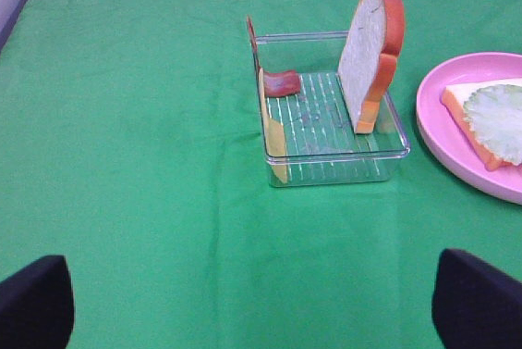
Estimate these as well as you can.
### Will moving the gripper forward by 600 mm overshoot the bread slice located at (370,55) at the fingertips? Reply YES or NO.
YES.

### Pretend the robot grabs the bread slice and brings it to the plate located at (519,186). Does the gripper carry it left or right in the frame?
right

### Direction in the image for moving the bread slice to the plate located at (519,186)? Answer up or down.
down

